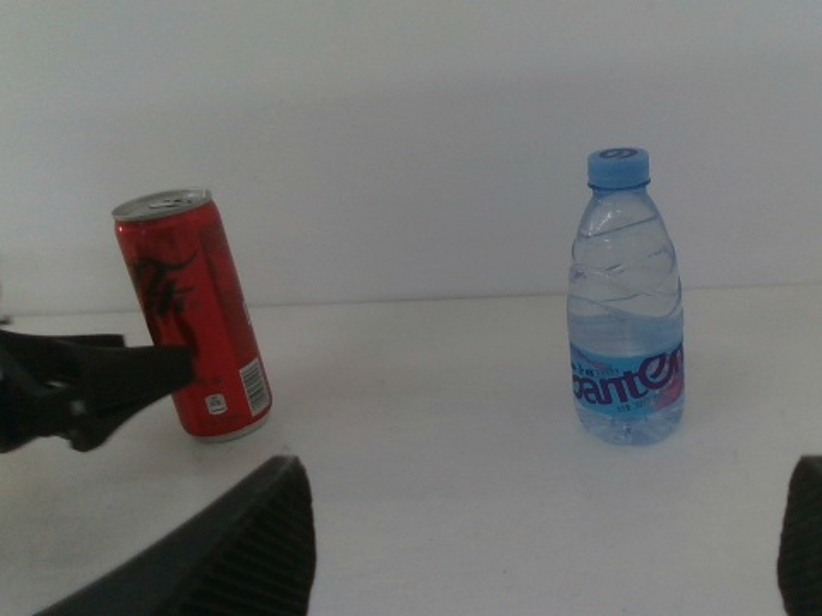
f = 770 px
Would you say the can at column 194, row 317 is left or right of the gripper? left
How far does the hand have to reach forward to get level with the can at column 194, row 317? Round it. 31 centimeters
